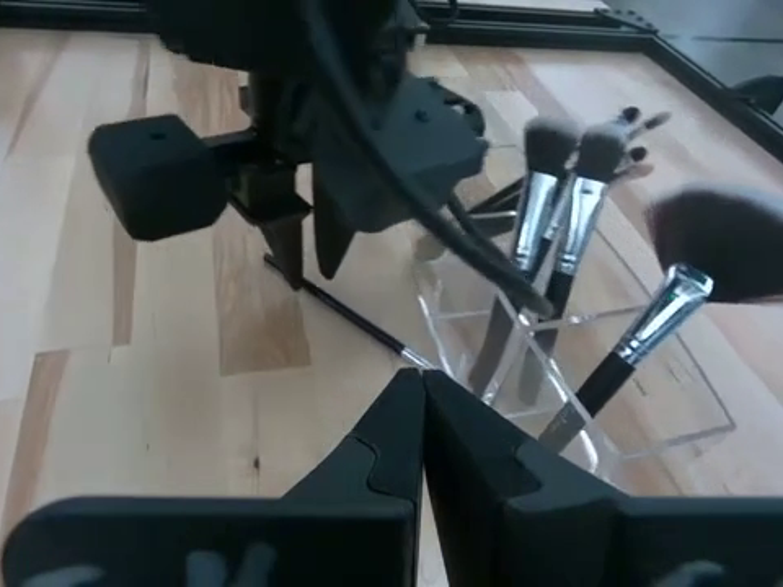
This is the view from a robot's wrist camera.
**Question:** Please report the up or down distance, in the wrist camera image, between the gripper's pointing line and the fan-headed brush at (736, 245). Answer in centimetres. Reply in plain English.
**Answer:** In the eye-in-hand camera, the up/down gap between the gripper's aim and the fan-headed brush at (736, 245) is 0.5 cm up.

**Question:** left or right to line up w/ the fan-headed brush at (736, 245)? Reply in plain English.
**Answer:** The side of the gripper that the fan-headed brush at (736, 245) is on is the right.

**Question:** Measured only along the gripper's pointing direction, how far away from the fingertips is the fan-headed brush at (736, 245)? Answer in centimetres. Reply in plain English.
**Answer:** Along the tool axis, the fan-headed brush at (736, 245) sits beyond the tool tip by 9.2 cm.

